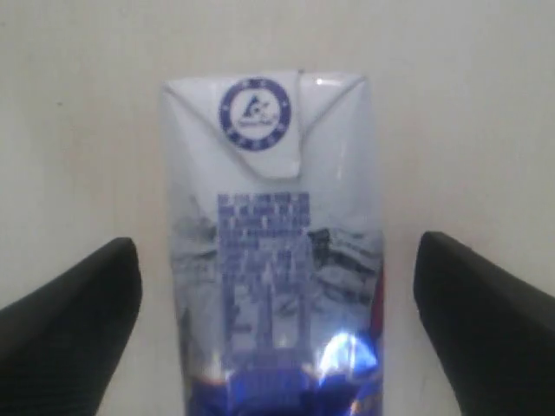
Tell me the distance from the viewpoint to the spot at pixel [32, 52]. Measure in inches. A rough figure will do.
5 inches
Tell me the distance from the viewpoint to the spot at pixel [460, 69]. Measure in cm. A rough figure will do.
12 centimetres
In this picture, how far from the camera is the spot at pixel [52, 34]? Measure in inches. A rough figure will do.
5 inches
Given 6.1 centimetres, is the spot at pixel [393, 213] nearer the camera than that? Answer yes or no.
no
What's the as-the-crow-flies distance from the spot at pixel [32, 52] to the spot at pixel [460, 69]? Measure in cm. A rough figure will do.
13 centimetres
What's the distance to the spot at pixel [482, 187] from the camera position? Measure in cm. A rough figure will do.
13 centimetres
